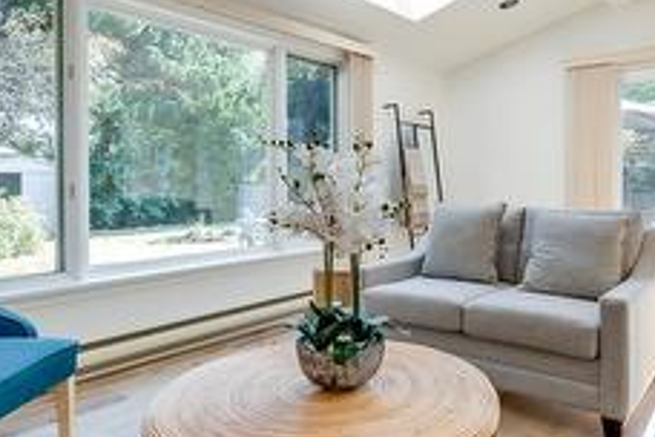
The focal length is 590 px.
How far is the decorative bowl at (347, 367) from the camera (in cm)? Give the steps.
Endpoints: (295, 354), (385, 355)
Physical span ≈ 27.1 cm
Span in pixels = √((385 - 295)² + (355 - 354)²) = 90 px
Depth = focal length · physical span / span in pixels = 590 · 27.1 / 90 = 177.7 cm
